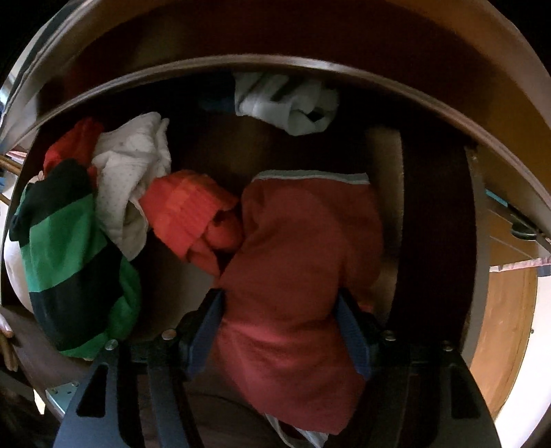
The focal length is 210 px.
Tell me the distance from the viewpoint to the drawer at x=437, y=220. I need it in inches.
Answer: The drawer at x=437, y=220 sits about 4 inches away.
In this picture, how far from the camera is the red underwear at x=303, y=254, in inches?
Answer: About 4 inches from the camera.
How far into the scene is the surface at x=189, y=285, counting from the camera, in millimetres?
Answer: About 139 millimetres.
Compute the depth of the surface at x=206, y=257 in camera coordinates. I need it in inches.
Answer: Maybe 5 inches.
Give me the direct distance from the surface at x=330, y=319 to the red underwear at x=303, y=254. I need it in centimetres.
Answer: ~4 centimetres
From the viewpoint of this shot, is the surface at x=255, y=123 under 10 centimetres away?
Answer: Nope
